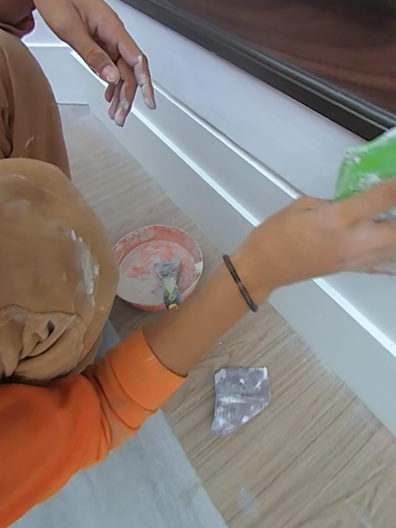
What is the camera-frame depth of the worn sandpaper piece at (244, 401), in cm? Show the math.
Opposite edges: (229, 367), (229, 433)
Actual span across the view ≈ 11.7 cm
Apparent span = 433 - 367 = 66 px
Focal length ≈ 280 px
Distance = focal length · actual span / apparent span = 280 · 11.7 / 66 = 49.6 cm
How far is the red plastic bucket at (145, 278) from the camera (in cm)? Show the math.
Opposite edges: (118, 265), (203, 265)
Actual span across the view ≈ 19.4 cm
Apparent span = 203 - 118 = 85 px
Distance = focal length · actual span / apparent span = 280 · 19.4 / 85 = 63.9 cm
